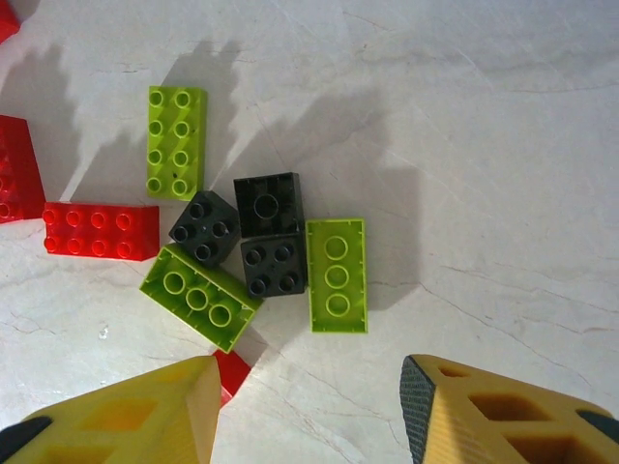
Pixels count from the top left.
### Identify which of the red studded plastic brick at pixel x=95, y=231 and the lime green lego at pixel x=336, y=241 is closer to the gripper's fingertips.
Options: the lime green lego | the red studded plastic brick
the lime green lego

### Which way — left or right — should the gripper slide to avoid the red lego at pixel x=233, y=367?
Options: left | right
right

### Answer down or up: on screen, which way is the red studded plastic brick at pixel x=95, y=231 from the red lego at pixel x=233, y=367?
Options: up | down
up

